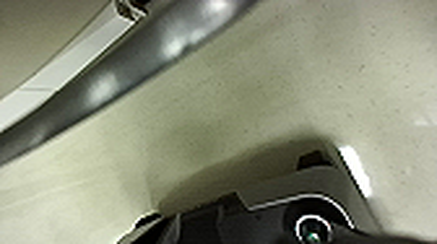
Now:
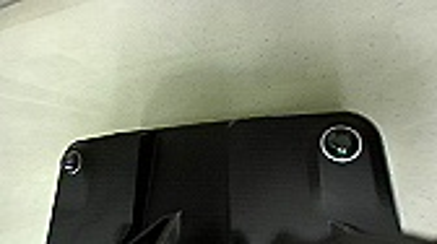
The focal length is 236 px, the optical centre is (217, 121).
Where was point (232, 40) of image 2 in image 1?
[196, 97]
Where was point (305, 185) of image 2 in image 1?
out of view
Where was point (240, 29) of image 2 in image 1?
[199, 85]
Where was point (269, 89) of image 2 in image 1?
[247, 135]
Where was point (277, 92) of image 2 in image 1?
[254, 136]
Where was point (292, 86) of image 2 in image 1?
[267, 127]
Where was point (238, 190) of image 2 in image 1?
out of view
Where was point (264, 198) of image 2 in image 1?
out of view
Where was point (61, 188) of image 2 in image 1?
out of view
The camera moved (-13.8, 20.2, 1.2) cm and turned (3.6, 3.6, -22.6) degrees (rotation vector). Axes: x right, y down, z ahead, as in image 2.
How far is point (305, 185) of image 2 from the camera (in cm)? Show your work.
Same point in image 1: out of view, so can't triangulate
Estimated depth ≈ 35.0 cm
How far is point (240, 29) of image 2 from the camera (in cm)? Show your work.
Same point in image 1: (199, 85)
Lens distortion: small
Corrected for the turn = (199, 85) rotated by (-3.6, -3.6, 22.6) degrees = (197, 93)
Disparity in y = 93 - 29 = 64 px
Pixels from centre = 93 - 121 = -28 px
Depth = (focal length × move down - pixels from centre × move ahead) / disparity = (236 × 20.2 - (-28) × 1.2) / 64 = (4767.2 - (-33.6)) / 64 = 4800.8 / 64 = 75.0 cm
